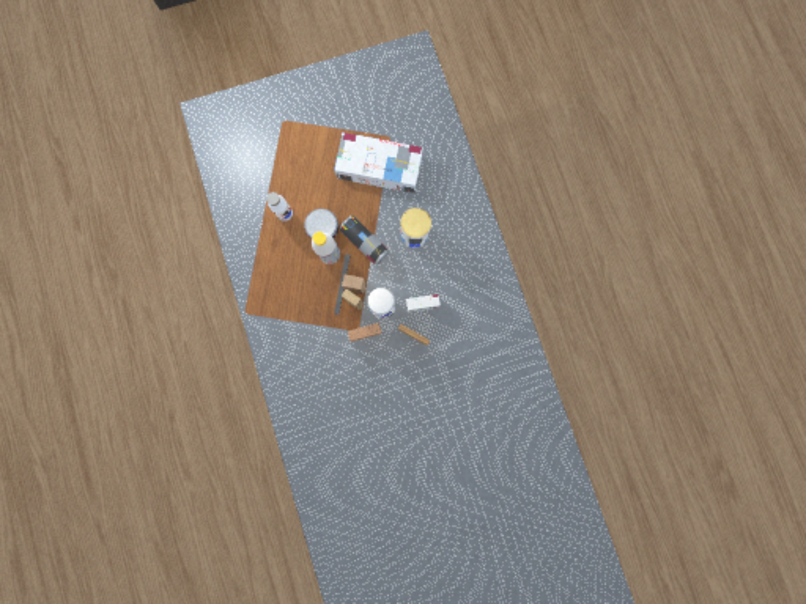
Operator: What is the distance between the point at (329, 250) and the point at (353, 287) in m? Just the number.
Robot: 0.10
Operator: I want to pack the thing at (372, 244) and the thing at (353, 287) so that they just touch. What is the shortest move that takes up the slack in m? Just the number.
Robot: 0.05
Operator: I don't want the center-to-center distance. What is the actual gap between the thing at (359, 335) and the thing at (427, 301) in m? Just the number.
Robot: 0.08
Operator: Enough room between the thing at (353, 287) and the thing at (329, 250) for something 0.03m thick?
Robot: yes
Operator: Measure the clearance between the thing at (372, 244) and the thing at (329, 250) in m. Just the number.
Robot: 0.03
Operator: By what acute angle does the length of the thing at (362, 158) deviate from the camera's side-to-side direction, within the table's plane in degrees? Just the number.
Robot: 11
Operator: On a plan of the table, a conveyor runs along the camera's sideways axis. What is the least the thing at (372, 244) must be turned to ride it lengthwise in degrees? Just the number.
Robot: 44
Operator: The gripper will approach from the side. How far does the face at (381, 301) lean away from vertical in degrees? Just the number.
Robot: 90
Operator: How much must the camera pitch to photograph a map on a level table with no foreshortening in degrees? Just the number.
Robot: 7
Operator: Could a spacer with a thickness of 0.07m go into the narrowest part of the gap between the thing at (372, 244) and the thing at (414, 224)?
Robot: no
